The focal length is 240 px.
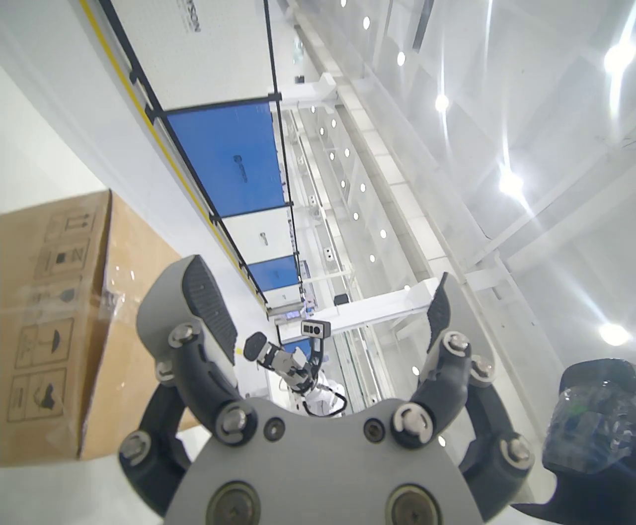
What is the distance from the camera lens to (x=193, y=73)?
1.807 meters

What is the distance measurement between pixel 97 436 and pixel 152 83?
2562mm

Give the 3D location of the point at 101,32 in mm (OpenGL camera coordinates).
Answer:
(-1488, 1530, -1379)

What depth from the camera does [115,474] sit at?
331 millimetres

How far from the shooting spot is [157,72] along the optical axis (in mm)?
1735

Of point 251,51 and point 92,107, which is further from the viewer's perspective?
point 251,51

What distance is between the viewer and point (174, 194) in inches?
87.94

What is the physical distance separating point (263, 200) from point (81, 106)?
2059mm

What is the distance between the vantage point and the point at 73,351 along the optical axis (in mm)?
169

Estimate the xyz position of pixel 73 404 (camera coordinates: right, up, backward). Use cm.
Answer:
(-18.0, -10.1, -15.5)

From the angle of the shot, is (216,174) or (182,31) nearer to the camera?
(182,31)

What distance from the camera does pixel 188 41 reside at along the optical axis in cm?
162.0

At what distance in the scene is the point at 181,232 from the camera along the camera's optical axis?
2.225 metres

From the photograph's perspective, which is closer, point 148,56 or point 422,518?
point 422,518

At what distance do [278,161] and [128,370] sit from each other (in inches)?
112.99

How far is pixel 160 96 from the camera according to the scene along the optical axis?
1.882m

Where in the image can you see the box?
[54,324]

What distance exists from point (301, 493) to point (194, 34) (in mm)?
2485
